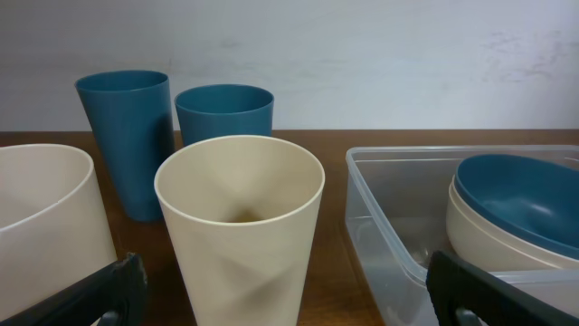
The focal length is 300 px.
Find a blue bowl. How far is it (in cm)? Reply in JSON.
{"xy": [519, 189], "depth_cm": 36.0}
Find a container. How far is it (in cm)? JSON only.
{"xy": [401, 176], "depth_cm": 35.8}
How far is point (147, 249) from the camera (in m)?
0.331
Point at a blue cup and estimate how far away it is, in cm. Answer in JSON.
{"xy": [125, 98], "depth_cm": 27.9}
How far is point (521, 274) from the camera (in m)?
0.199
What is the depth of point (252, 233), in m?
0.136
